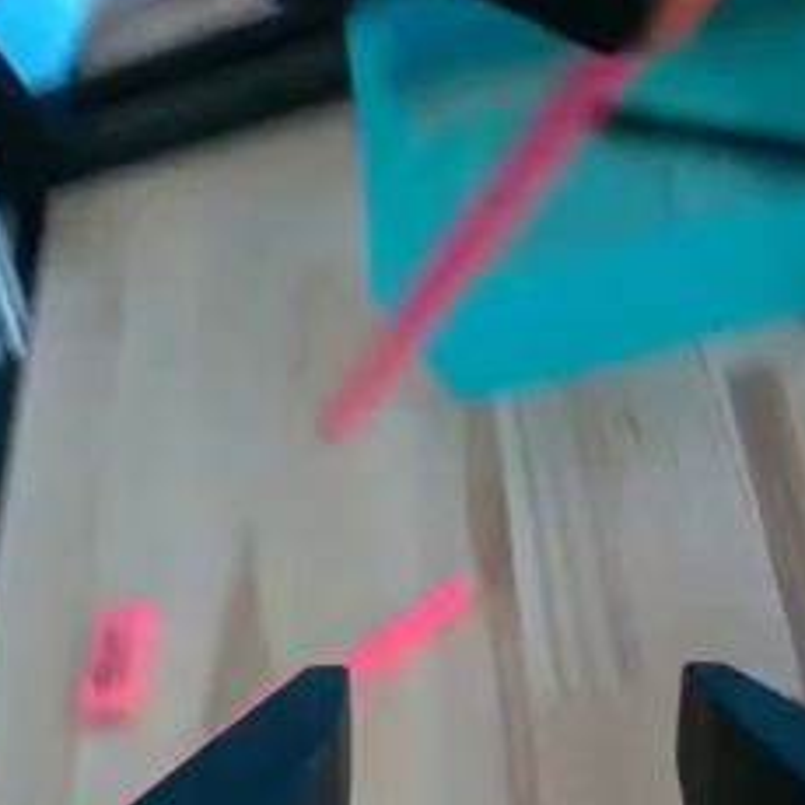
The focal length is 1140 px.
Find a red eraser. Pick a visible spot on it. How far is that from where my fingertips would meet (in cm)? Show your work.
Where the fingertips would meet: at (532, 710), depth ≈ 10.9 cm
Red eraser: at (124, 638), depth ≈ 44.8 cm
Ahead = object depth − fingertip depth = 44.8 − 10.9 = 33.9 cm
Right of the fingertips ≈ -12.8 cm
Down from the fingertips ≈ 2.9 cm
Straight-line distance = √(ahead² + right² + down²) = √(33.9² + (-12.8)² + 2.9²) = 36.4 cm
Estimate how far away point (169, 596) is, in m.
0.454
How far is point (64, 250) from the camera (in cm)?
59.2
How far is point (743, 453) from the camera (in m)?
0.408
